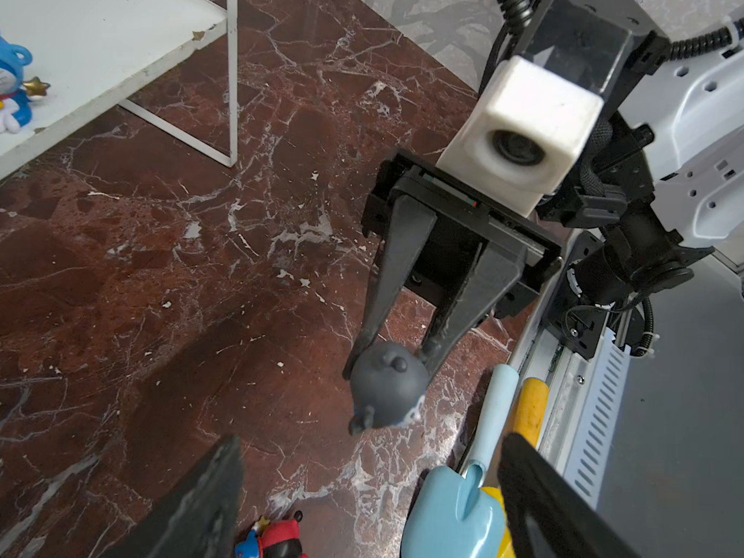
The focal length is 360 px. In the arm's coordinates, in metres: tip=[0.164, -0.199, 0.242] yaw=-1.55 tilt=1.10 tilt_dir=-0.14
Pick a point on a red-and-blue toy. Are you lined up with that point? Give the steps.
Red-and-blue toy: pixel (272, 547)
Going straight down, the gripper lands at: (279, 498)
Gap right in the image ≈ -0.004 m
Gap up in the image ≈ -0.027 m
Image right, in the arm's axes = (cos(yaw), sin(yaw)) = (cos(-1.55), sin(-1.55)) = (0.021, -1.000)
Image up, in the arm's axes = (-sin(yaw), cos(yaw)) = (1.000, 0.021)
Move = gap right × image right + gap up × image up = -0.004 × (0.021, -1.000) + (-0.027) × (1.000, 0.021) = (-0.027, 0.003) m
Target = tip + move = (0.164, -0.199) + (-0.027, 0.003) = (0.137, -0.196) m
Length of the move = √((-0.027)² + 0.003²) = 0.027 m
Lined up (within 0.02 m)? 0.027 ≥ 0.02, so no
